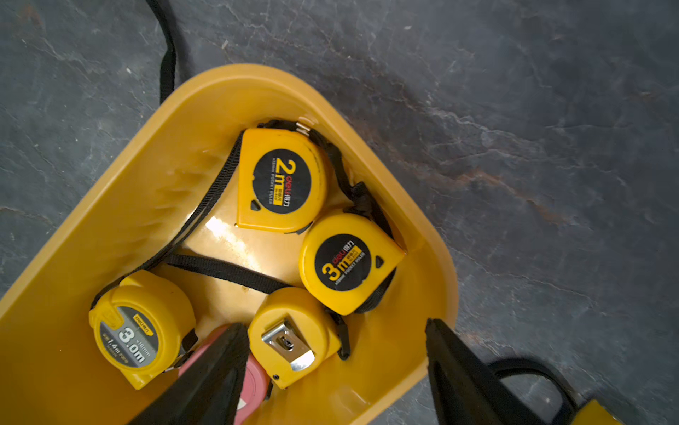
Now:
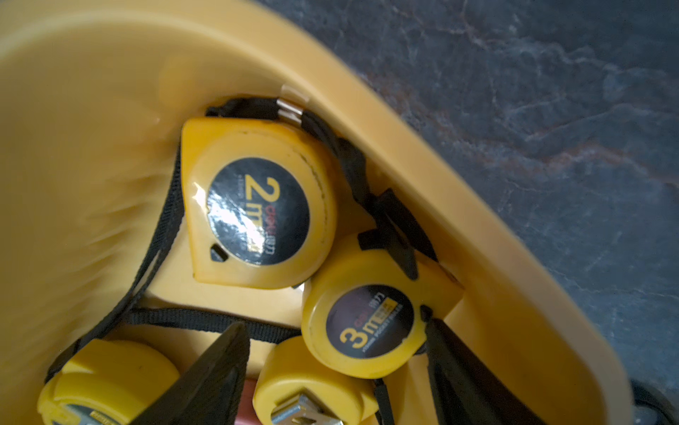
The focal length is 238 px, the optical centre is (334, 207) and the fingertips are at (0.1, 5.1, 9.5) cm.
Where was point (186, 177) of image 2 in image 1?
[242, 158]
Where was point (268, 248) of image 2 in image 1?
[285, 202]
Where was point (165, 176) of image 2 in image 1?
[222, 159]
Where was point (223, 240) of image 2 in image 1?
[259, 197]
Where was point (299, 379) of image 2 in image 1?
[285, 308]
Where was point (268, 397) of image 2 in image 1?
[261, 322]
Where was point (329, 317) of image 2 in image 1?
[317, 253]
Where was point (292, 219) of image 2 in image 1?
[301, 185]
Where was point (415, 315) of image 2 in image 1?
[372, 263]
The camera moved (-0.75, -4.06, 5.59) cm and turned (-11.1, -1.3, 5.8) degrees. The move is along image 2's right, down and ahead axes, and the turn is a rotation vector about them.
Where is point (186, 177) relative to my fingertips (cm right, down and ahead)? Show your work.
Match in image 1: (242, 158)
Lens distortion: small
Corrected for the turn = (242, 158) rotated by (11.1, 1.3, -5.8) degrees = (236, 118)
Disparity in y = 118 - 177 = -59 px
Pixels from centre = 118 - 207 = -89 px
Depth = (focal length * move down - pixels from centre * move ahead) / disparity = (238 * (-4.06) - (-89) * 5.59) / (-59) = (-966.28 - (-497.51)) / (-59) = -468.77 / (-59) = 7.9 cm
Right of the camera = (x - centre x) * depth / focal length = (186 - 334) * 7.9 / 238 = -4.9 cm
Down from the camera = (y - centre y) * depth / focal length = (177 - 207) * 7.9 / 238 = -1.0 cm
Offset = (right, down, depth) - fingertips = (-4.9, -1.0, 7.9) - (0.1, 5.1, 9.5) = (-5.0, -6.1, -1.6) cm
Is that point where the fingertips would close? no
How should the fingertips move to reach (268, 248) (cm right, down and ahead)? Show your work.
Match in image 1: (285, 202)
Lens distortion: small
Corrected for the turn = (285, 202) rotated by (11.1, 1.3, -5.8) degrees = (287, 160)
Disparity in y = 160 - 248 = -88 px
Pixels from centre = 160 - 207 = -47 px
Depth = (focal length * move down - pixels from centre * move ahead) / disparity = (238 * (-4.06) - (-47) * 5.59) / (-88) = (-966.28 - (-262.73)) / (-88) = -703.55 / (-88) = 8.0 cm
Right of the camera = (x - centre x) * depth / focal length = (268 - 334) * 8.0 / 238 = -2.2 cm
Down from the camera = (y - centre y) * depth / focal length = (248 - 207) * 8.0 / 238 = 1.4 cm
Offset = (right, down, depth) - fingertips = (-2.2, 1.4, 8.0) - (0.1, 5.1, 9.5) = (-2.3, -3.7, -1.5) cm
Is that point where the fingertips would close? no
